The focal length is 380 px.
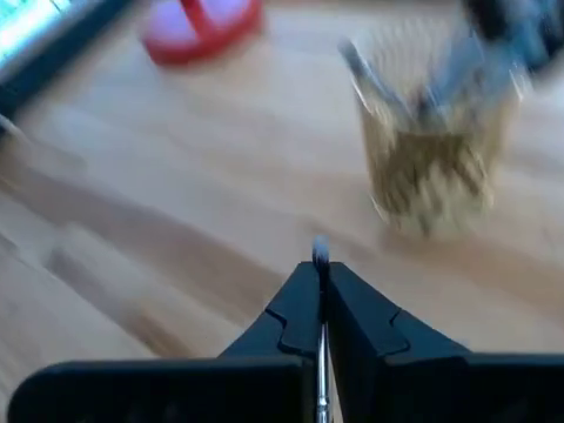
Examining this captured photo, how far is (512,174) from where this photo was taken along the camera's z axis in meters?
0.245

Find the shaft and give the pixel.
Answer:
[322,351]

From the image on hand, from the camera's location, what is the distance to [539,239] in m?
0.219

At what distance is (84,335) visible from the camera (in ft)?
0.870

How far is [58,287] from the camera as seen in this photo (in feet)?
0.963

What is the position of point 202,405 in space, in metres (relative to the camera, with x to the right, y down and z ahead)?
(-0.007, 0.018, 0.035)

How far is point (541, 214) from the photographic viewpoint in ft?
0.743

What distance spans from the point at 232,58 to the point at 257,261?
236 mm

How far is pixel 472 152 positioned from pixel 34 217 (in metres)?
0.354

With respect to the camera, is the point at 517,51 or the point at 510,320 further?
the point at 510,320

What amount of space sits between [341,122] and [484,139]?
0.136 m

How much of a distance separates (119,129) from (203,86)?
94 mm

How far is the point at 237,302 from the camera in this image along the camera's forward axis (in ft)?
0.814

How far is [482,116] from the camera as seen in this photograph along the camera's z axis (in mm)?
176

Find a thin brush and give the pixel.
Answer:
(320, 252)

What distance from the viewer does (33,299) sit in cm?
29.4

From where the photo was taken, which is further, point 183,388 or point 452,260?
point 452,260

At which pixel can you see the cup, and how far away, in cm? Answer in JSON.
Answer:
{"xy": [436, 165], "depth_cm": 19.7}

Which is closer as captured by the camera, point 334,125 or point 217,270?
point 217,270

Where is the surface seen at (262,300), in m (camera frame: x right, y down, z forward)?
(-0.012, 0.057, 0.245)
